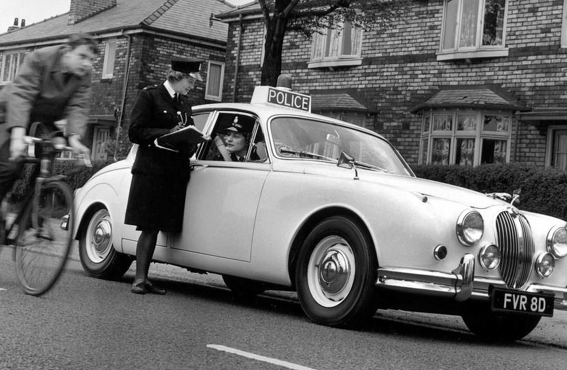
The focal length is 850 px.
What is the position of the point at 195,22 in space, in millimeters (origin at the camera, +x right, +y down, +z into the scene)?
(-3684, -6787, 35126)

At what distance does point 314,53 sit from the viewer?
25.6 m

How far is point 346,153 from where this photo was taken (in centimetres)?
752

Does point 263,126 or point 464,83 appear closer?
point 263,126

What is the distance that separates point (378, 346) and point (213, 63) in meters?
29.3

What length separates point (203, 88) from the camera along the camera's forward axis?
34293 mm

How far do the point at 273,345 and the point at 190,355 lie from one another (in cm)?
73

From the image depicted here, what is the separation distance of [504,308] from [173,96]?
3545mm

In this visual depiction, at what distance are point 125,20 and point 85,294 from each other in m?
28.8

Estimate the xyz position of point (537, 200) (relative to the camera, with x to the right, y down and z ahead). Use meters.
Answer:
(4.24, 0.26, 14.14)

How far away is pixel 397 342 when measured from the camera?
6.02 metres

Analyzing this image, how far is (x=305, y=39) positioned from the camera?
25624 millimetres

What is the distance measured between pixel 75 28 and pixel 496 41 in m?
21.6

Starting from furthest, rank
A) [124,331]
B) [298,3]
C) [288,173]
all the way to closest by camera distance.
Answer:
[298,3]
[288,173]
[124,331]

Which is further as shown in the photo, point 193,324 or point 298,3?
point 298,3

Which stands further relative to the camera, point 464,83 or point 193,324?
point 464,83

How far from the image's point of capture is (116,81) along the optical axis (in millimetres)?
33139

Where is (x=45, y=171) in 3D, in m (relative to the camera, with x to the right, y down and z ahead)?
(-1.77, -0.10, 6.29)

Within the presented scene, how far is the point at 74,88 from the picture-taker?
20.8ft

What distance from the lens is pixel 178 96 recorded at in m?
7.82

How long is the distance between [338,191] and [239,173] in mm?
1215

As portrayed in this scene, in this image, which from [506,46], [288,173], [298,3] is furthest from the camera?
[506,46]

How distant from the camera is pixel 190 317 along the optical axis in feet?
20.7
